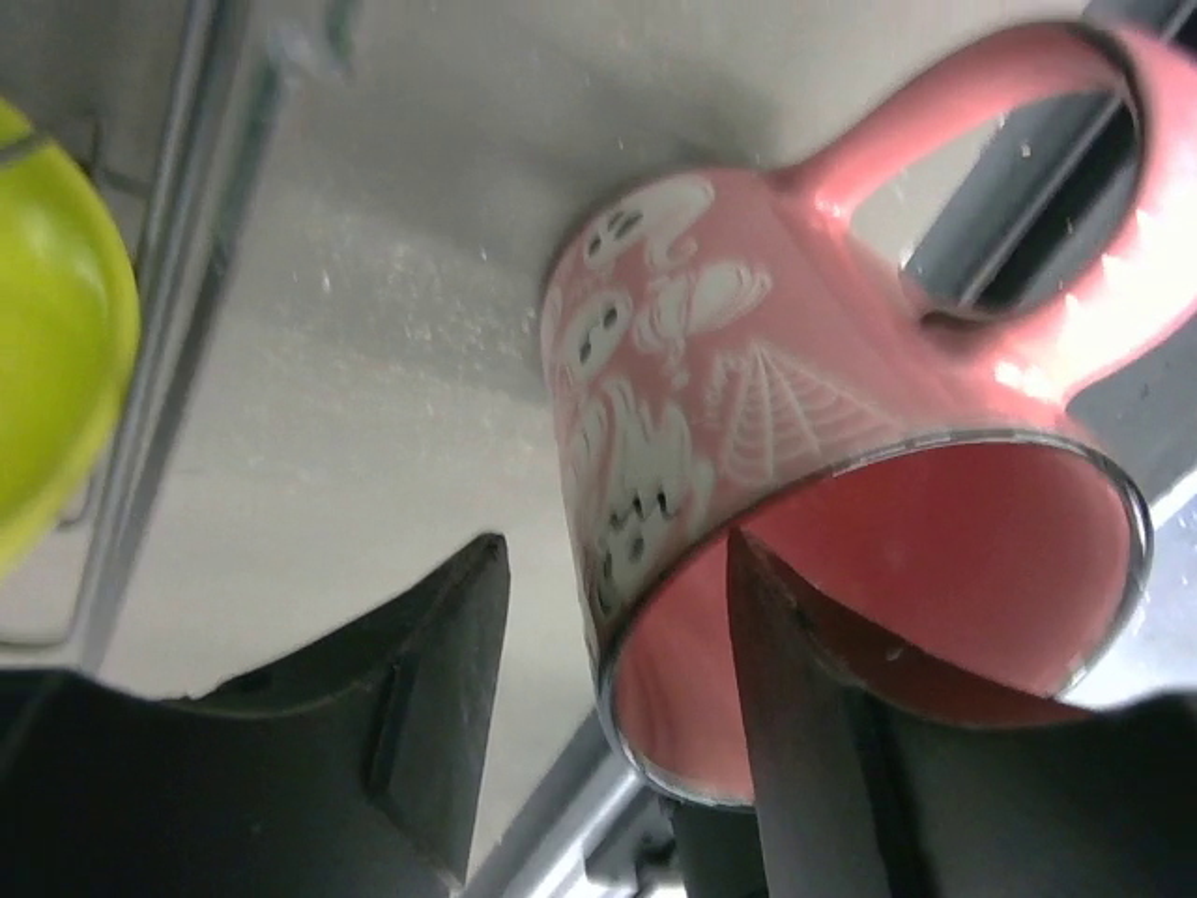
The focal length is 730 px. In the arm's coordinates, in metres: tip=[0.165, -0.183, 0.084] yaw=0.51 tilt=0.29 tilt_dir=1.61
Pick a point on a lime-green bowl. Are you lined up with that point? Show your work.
Lime-green bowl: at (68, 290)
Where the gripper would land: (612, 544)
Error right in the image ~ -0.088 m
Error up in the image ~ 0.056 m
Image right, in the arm's axes = (cos(yaw), sin(yaw)) = (cos(0.51), sin(0.51)) = (0.873, 0.488)
Image up, in the arm's axes = (-sin(yaw), cos(yaw)) = (-0.488, 0.873)
Move = error right * image right + error up * image up = -0.088 * (0.873, 0.488) + 0.056 * (-0.488, 0.873) = (-0.104, 0.006) m
Goal = tip + move = (0.165, -0.183) + (-0.104, 0.006) = (0.061, -0.177) m
Distance to move = sqrt((-0.104)**2 + 0.006**2) = 0.104 m
Lined up (within 0.02 m)? 0.104 >= 0.02, so no
